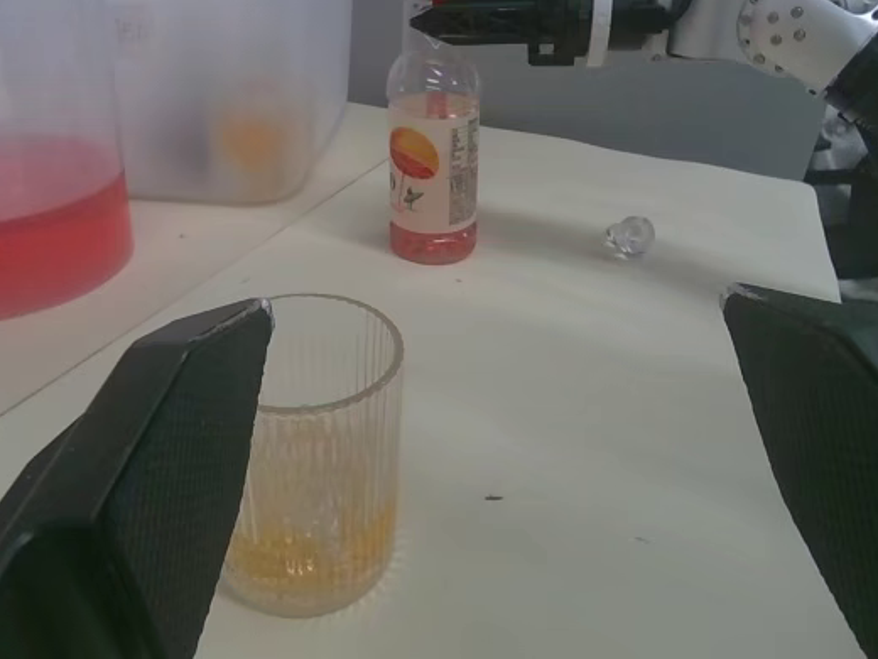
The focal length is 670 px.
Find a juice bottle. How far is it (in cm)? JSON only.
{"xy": [433, 85], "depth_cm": 41.4}
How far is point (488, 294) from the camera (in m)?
0.437
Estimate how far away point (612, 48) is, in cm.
41.2
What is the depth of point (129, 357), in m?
0.074
